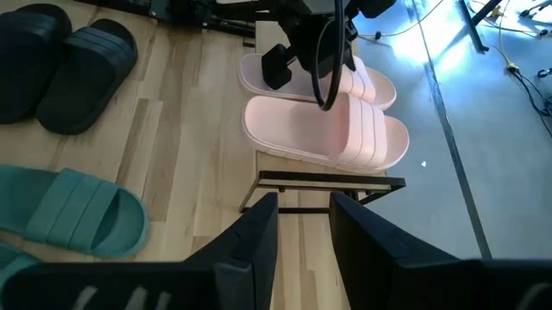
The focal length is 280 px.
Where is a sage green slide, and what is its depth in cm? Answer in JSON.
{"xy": [70, 210], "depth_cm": 36.5}
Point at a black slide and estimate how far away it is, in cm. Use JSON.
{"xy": [100, 50], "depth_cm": 47.3}
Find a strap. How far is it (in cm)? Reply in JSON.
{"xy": [84, 232], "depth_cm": 36.5}
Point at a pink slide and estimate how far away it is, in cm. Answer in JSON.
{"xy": [348, 138], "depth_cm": 35.4}
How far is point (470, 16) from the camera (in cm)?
275.0
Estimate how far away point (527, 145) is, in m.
2.136
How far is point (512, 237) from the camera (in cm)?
171.1
